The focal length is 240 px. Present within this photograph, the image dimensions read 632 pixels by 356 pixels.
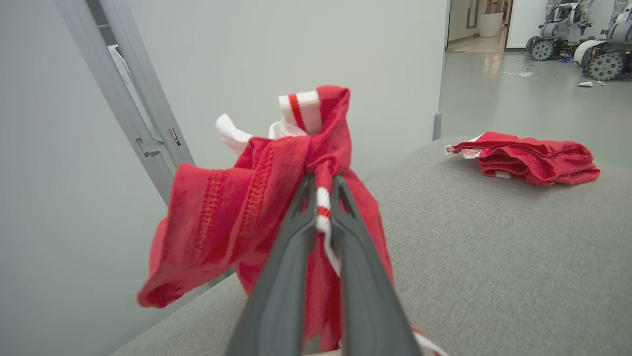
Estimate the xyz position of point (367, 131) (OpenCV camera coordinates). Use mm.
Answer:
(170, -127, 783)

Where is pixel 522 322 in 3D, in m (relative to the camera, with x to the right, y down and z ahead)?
(0.176, 0.129, 0.195)

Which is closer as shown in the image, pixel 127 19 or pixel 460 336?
pixel 460 336

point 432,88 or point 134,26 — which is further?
point 432,88

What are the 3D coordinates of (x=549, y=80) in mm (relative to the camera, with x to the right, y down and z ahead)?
(2070, -789, 2028)

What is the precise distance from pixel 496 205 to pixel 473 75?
2.775m

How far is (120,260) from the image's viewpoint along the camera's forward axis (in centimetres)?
45.0

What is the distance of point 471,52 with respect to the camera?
342.7 centimetres

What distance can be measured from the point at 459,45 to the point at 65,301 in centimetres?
460.0

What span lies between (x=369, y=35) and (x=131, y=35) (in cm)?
55.7

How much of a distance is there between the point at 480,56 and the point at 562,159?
12.469ft

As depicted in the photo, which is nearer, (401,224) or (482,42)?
(401,224)

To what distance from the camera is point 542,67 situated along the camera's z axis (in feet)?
7.785

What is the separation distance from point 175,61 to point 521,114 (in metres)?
1.999

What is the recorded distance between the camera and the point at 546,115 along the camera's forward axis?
4.937 ft

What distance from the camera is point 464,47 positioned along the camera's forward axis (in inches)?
138.63

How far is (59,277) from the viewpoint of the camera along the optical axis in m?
0.394

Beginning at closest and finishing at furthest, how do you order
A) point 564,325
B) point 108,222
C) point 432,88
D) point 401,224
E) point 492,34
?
point 564,325
point 401,224
point 108,222
point 432,88
point 492,34

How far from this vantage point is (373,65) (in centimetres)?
71.1

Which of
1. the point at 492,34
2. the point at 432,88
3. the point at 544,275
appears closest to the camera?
the point at 544,275

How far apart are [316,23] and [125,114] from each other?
43.5 centimetres

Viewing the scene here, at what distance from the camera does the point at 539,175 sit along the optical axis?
31.2 cm

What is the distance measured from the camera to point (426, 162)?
46.2 cm
